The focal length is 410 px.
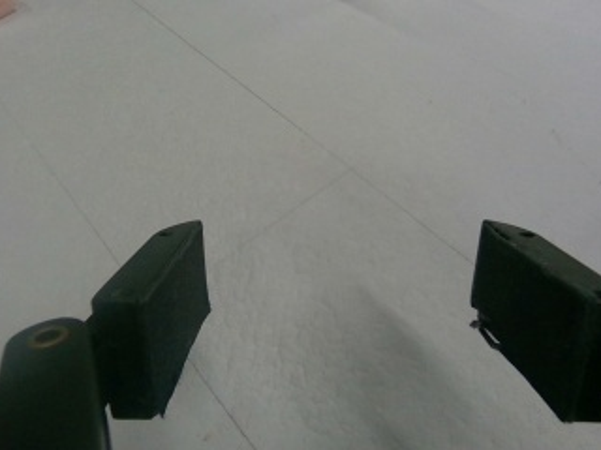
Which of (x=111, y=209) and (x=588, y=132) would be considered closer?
(x=111, y=209)

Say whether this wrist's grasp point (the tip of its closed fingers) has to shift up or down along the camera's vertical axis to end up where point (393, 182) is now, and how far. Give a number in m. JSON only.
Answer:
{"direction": "up", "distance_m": 0.024}

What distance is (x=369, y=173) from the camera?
168 millimetres

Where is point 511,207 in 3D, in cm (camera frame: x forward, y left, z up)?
(16.0, -8.3, 0.7)

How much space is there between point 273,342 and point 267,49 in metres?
0.158

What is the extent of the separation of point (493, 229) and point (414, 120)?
10.8cm

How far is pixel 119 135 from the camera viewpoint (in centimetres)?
17.7

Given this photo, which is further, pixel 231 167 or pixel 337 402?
pixel 231 167

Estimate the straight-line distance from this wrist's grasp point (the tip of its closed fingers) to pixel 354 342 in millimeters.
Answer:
35

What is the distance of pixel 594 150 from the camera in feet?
0.586

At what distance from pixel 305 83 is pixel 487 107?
0.291 feet

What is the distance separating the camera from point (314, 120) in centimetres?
18.6

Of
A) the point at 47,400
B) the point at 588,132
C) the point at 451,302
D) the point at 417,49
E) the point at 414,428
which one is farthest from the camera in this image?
the point at 417,49

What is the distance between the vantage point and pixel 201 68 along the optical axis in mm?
206

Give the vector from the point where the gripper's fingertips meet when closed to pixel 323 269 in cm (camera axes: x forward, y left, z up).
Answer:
(3.0, 0.2, -0.9)

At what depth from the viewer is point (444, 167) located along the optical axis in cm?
17.1

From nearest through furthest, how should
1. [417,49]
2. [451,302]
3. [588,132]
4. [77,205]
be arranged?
[451,302]
[77,205]
[588,132]
[417,49]

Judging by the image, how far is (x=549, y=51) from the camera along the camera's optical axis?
8.80 inches

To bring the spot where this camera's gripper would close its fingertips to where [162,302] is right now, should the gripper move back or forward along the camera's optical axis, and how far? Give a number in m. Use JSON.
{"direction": "back", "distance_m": 0.040}

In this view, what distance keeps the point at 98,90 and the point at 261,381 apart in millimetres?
158

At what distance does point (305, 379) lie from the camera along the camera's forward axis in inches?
4.74

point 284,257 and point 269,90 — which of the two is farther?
point 269,90

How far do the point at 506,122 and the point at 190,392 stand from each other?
0.174 metres

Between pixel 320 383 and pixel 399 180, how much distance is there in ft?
0.284

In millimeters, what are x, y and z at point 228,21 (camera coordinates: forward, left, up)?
(232, 41, 116)

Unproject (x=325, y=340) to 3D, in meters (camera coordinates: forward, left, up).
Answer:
(0.127, -0.008, -0.036)

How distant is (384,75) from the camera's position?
206mm
